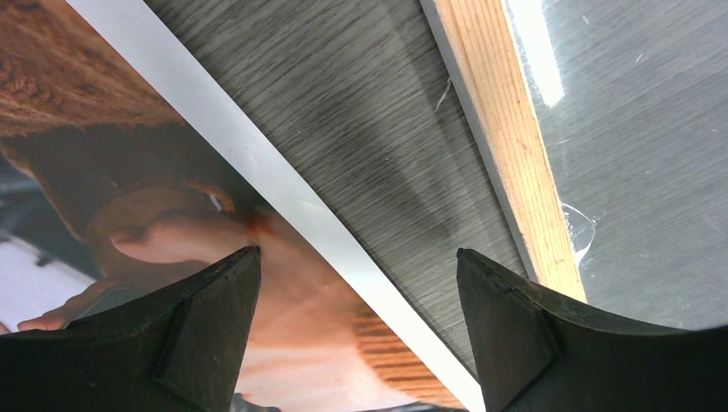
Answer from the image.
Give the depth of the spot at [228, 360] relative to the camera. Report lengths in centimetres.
11.4 centimetres.

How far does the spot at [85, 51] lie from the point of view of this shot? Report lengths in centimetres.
10.4 centimetres.

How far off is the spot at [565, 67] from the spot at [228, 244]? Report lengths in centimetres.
13.6 centimetres.

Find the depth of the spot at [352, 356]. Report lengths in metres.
0.192 metres.

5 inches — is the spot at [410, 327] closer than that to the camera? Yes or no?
No.

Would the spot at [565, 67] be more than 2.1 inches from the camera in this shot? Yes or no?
Yes.

